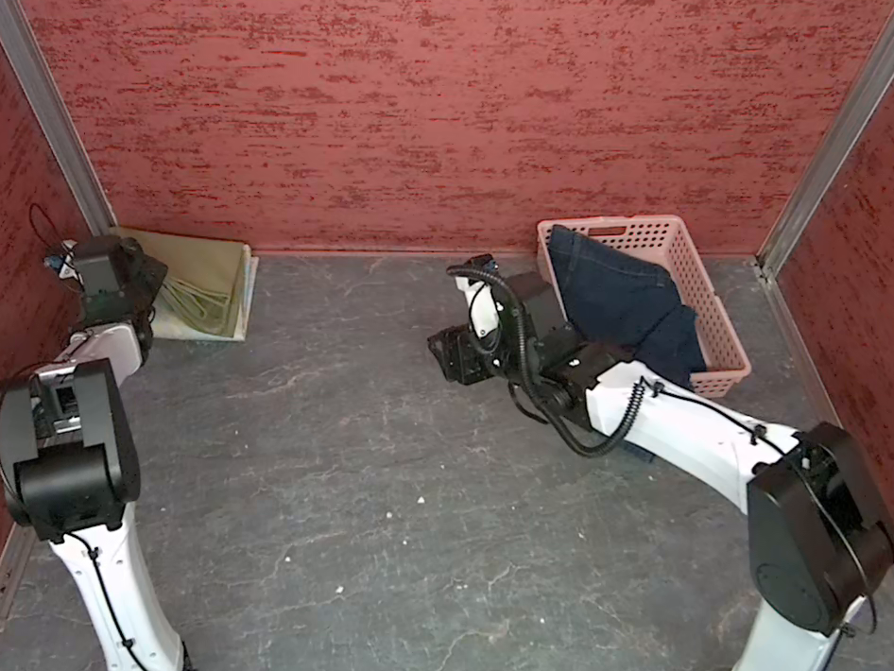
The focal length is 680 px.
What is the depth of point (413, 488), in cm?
95.6
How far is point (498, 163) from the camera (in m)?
1.115
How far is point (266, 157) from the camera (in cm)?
110.8
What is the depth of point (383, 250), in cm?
127.8
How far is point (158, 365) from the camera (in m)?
1.093
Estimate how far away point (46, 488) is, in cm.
55.4
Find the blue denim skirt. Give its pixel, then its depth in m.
(601, 280), 1.174 m
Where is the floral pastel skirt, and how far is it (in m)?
(253, 263), 1.218 m
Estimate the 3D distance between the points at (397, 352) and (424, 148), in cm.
33.0
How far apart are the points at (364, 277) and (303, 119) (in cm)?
29.8
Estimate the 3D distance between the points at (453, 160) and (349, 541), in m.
0.607
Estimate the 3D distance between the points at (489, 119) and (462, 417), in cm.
45.6
